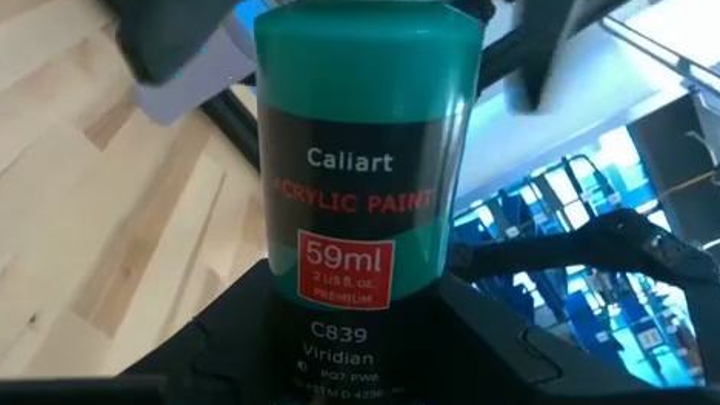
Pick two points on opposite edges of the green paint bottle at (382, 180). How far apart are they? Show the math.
Physical size ≈ 3.1 cm
Edges: (263, 180), (454, 180)
Size in the image = 454 − 263 = 191 px
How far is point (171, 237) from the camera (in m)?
0.476
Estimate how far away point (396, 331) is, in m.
0.082
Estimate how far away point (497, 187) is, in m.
4.240
